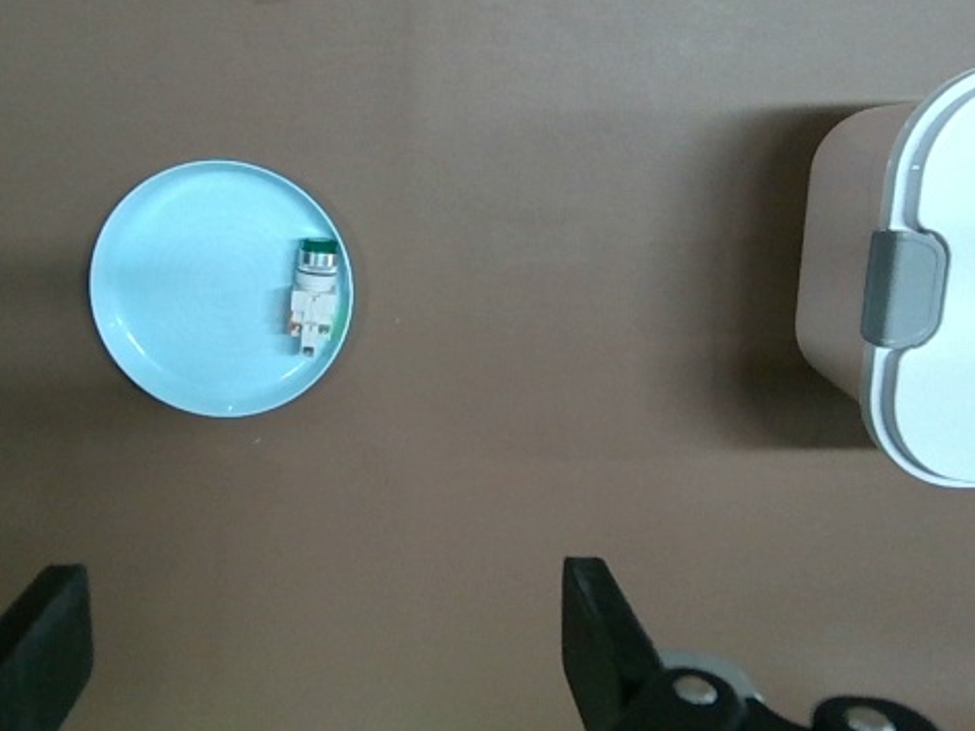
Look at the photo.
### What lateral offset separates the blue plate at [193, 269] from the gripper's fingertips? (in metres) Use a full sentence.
Taken left-right from the claw, the blue plate is located 0.125m to the left.

